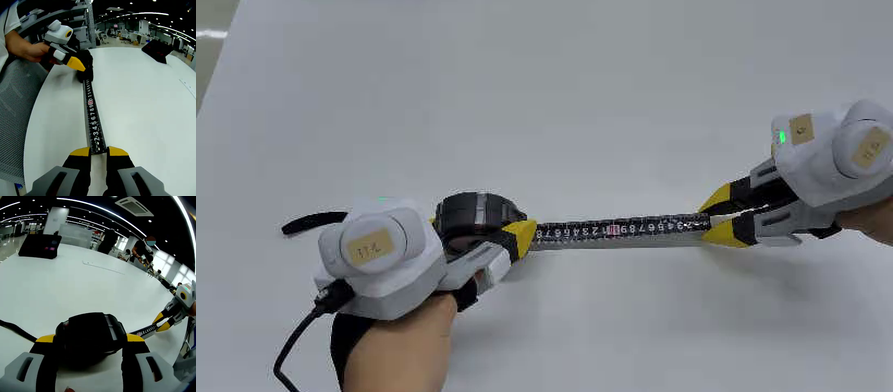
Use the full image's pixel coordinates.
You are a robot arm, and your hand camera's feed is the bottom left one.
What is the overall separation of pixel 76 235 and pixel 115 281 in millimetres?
900

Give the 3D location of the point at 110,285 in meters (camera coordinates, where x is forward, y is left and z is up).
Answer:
(0.356, -0.052, 0.035)

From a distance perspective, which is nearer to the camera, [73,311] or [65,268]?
[73,311]

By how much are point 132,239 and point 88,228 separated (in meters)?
3.434

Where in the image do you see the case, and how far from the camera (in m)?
(90, 335), 0.070 m

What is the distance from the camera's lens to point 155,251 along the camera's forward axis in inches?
190.54

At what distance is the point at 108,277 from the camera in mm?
422

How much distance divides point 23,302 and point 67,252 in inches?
20.77

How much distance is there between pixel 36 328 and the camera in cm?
12.0

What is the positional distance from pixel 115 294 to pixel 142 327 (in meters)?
0.155

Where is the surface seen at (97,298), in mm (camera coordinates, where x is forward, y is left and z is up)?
(256, 2, -14)

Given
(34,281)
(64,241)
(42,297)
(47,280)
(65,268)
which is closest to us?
(42,297)

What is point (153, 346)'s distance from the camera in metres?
0.173

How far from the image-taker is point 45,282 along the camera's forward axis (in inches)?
8.87

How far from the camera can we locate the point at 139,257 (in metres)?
1.270

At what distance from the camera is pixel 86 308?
0.690 ft

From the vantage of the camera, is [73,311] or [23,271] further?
[23,271]

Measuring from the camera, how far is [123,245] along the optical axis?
18.528 feet
